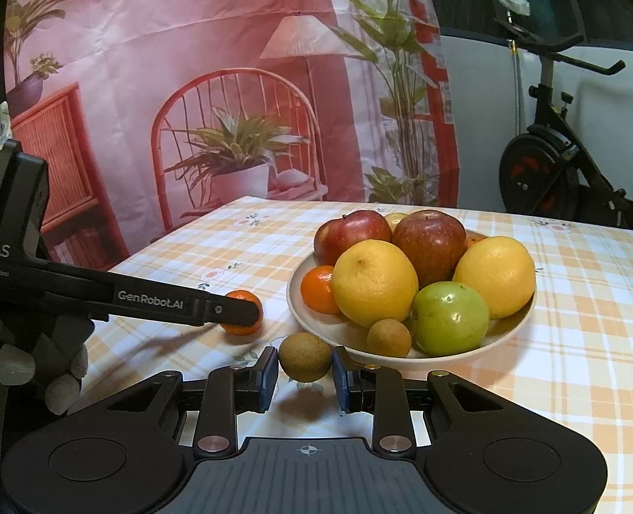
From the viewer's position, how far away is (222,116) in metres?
0.64

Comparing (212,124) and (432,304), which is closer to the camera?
(432,304)

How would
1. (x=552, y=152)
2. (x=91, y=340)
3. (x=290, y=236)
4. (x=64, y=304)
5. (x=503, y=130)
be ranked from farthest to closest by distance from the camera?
(x=503, y=130) > (x=552, y=152) > (x=290, y=236) > (x=91, y=340) > (x=64, y=304)

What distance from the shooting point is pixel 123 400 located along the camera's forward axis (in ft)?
0.21

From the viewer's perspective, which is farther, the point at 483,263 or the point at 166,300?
the point at 483,263

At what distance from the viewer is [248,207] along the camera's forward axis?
59.7cm

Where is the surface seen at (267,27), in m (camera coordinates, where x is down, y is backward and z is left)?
(-0.562, -0.591, 0.110)

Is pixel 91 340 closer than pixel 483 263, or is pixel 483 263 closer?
pixel 483 263

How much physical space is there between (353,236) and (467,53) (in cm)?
147.5

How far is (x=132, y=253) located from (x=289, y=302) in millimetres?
607

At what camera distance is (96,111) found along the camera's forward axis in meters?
0.50

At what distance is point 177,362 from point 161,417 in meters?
0.18

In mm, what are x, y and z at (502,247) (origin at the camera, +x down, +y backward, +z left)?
(-9, -181, -125)

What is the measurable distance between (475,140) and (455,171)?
0.53m

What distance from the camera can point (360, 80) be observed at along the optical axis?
2.417ft

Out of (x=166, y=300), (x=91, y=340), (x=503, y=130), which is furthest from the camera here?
(x=503, y=130)

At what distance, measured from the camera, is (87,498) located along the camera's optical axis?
2.9cm

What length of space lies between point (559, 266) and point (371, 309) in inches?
8.83

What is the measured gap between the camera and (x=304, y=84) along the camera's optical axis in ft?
2.25

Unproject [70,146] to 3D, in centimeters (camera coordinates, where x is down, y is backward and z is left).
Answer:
(-26.4, -49.6, 54.4)

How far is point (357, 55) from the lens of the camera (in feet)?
2.31

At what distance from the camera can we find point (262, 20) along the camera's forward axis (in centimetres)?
57.9

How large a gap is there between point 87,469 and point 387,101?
931 millimetres
